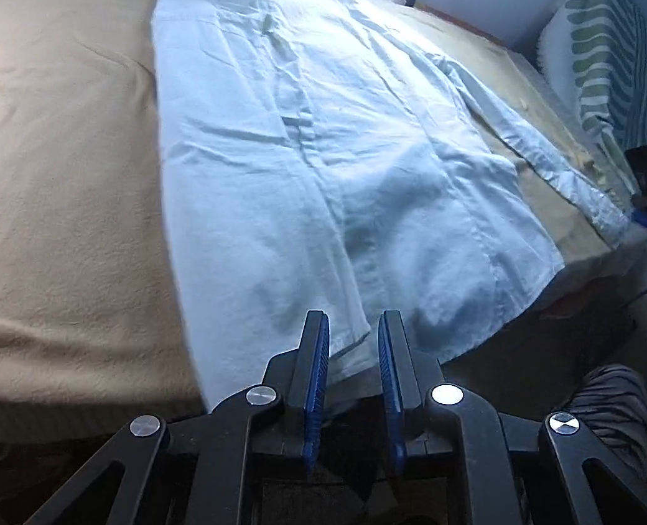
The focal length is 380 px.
> Tell me which of the white shirt at (x=311, y=122) and the surface at (x=293, y=307) is more distant from the lens. Tell me briefly.
The white shirt at (x=311, y=122).
> Which lies at the greater depth: the surface at (x=43, y=273) or the surface at (x=540, y=195)? Tell me briefly.
The farther one is the surface at (x=540, y=195).
> How far is the surface at (x=388, y=153) from where the picture was taken? Tell me briefly.
About 302 mm.
> What depth would a depth sensor at the camera report for the surface at (x=107, y=15)? Tell me briefly.
About 282 mm.
> Give me the range from the camera to the surface at (x=206, y=5). Tell me briefly.
Roughly 313 mm from the viewpoint.
> Does the surface at (x=456, y=282) fall at a range of less than 400 mm from the camera? Write 1 for yes and 0 for no.
1
